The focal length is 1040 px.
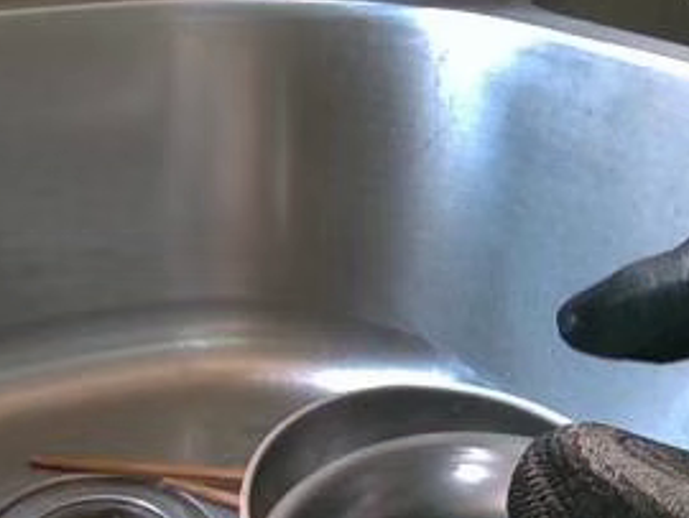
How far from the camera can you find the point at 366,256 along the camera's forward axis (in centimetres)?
53.9

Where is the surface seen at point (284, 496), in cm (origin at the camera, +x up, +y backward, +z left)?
(-9.2, -39.9, 2.3)

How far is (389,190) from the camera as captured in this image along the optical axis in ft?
1.725

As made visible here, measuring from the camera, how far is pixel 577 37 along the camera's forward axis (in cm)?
46.5

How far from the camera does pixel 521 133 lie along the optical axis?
0.483 metres

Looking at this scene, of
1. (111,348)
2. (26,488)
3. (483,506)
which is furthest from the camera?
(111,348)

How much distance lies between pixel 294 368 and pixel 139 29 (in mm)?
193

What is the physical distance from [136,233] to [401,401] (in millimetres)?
189

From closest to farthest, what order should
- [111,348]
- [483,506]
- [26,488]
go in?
1. [483,506]
2. [26,488]
3. [111,348]

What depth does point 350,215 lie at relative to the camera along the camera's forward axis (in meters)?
0.537

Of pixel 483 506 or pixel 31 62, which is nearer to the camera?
pixel 483 506

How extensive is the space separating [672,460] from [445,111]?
42.4 centimetres

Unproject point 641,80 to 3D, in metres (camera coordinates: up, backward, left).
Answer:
(0.069, -0.439, -0.114)

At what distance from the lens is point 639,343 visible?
0.296 metres

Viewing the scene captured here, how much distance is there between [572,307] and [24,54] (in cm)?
30.0

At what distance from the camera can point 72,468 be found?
0.494 meters

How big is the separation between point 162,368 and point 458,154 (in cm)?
19.1

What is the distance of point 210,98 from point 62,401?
0.575 feet

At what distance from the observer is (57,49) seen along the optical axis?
498 millimetres

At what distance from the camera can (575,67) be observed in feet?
1.516

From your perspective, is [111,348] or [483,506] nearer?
[483,506]

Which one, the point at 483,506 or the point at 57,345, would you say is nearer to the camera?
the point at 483,506

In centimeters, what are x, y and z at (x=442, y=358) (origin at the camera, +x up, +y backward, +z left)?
(-5.0, -53.0, -4.8)
